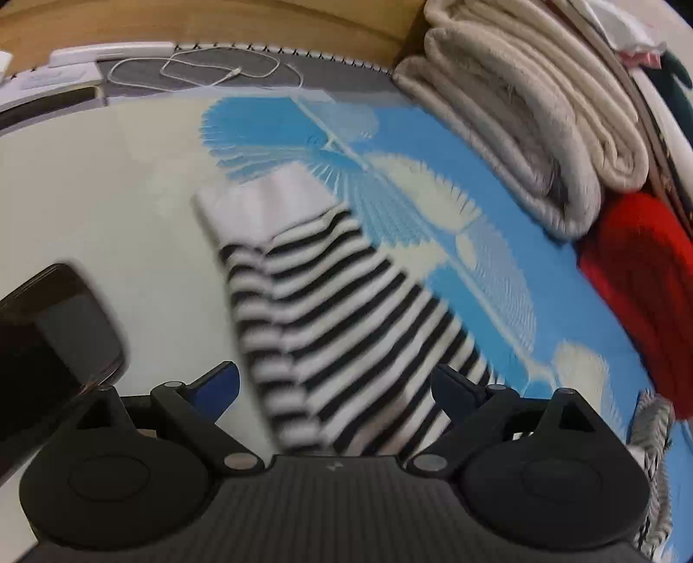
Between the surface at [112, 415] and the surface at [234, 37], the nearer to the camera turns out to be the surface at [112, 415].
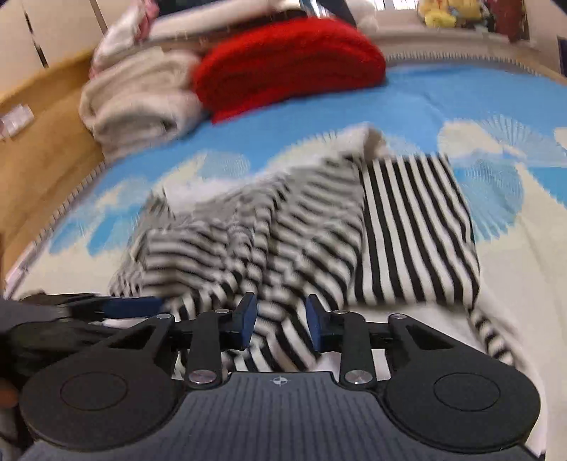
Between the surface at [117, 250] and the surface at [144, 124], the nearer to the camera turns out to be the surface at [117, 250].
